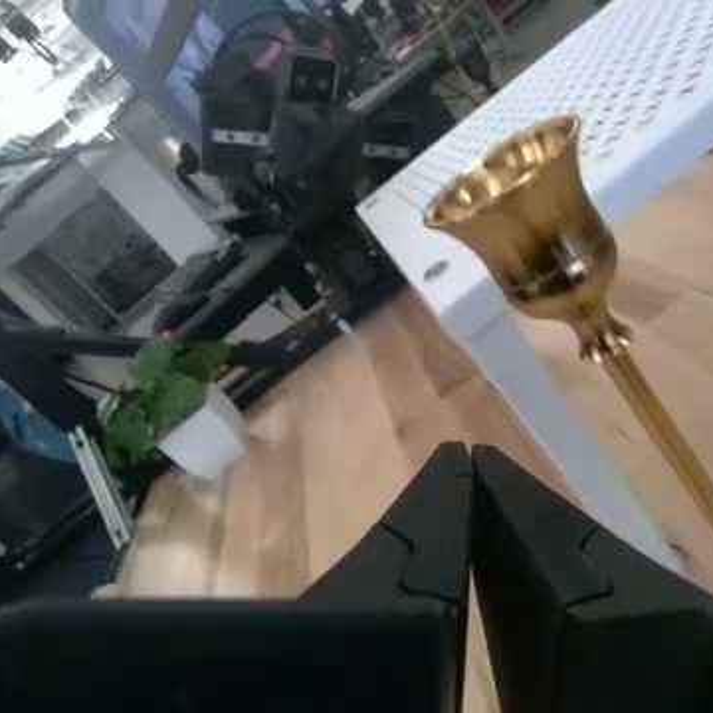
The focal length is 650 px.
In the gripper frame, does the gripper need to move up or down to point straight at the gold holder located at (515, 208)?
up
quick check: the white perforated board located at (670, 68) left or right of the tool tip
right
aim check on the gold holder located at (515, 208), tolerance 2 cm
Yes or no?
no
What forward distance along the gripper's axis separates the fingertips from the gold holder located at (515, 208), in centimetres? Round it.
2
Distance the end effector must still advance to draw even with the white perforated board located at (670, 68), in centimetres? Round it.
15
